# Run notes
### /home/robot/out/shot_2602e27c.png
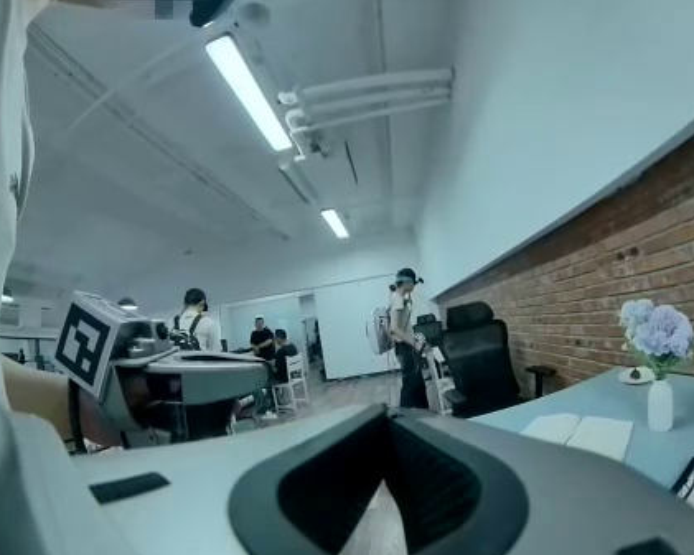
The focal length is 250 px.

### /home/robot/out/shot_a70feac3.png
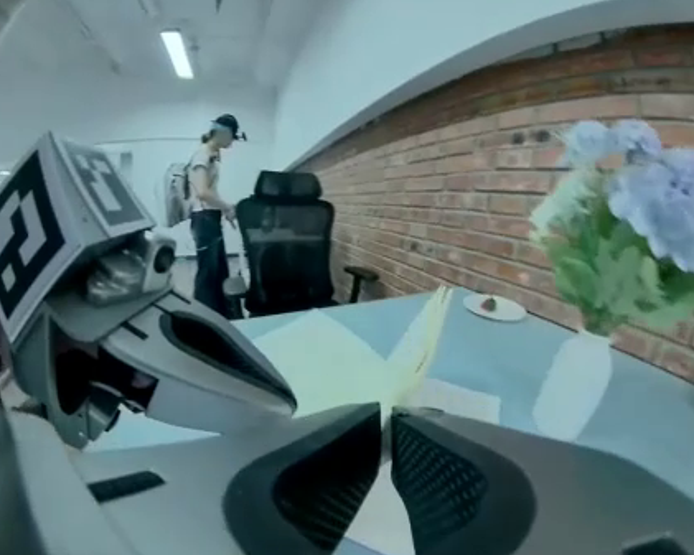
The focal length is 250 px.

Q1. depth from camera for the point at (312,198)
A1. 4.2 feet

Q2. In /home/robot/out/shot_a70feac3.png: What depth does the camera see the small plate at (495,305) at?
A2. 1.6 feet

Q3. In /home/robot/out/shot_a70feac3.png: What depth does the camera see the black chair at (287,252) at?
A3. 4.1 feet

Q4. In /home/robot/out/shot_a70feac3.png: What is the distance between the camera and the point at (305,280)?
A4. 4.3 feet

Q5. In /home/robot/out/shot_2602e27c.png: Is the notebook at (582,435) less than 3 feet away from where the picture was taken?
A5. Yes

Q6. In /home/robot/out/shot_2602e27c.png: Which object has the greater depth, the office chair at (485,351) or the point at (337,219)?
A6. The point at (337,219)

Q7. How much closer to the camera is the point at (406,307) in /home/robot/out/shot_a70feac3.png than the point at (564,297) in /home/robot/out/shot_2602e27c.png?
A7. 1.3 feet

